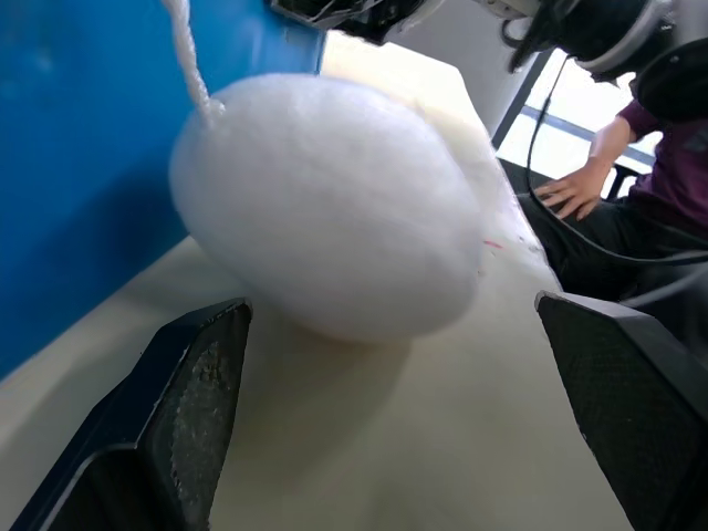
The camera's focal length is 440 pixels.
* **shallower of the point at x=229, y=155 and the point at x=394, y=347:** the point at x=229, y=155
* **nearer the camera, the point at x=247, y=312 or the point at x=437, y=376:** the point at x=247, y=312
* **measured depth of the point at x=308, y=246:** 8.5 cm
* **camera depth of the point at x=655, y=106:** 26.4 cm
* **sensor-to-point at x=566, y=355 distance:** 9.1 cm
